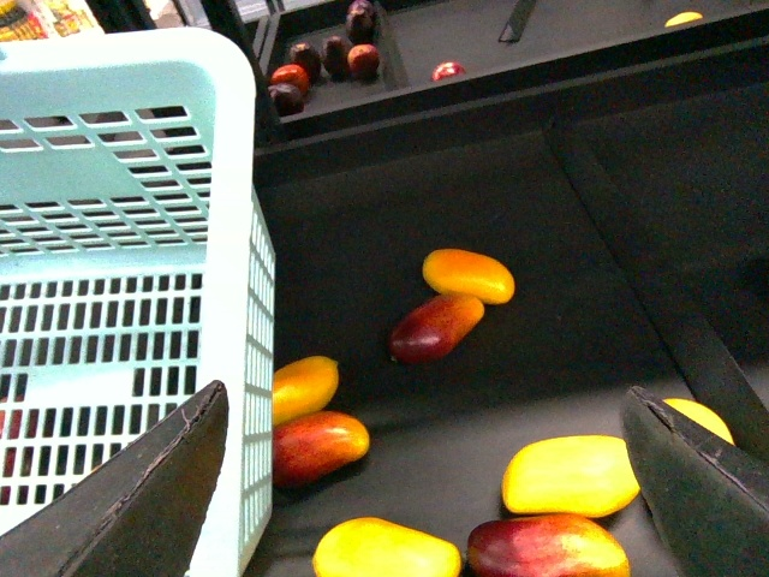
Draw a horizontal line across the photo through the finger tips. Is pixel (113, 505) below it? Yes.
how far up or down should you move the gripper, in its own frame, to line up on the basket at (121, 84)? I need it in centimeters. Up: 4.3cm.
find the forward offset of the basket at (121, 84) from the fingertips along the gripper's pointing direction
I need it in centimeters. 17.1cm.
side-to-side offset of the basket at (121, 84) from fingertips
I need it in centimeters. Left: 13.5cm.
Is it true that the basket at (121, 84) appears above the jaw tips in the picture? Yes.
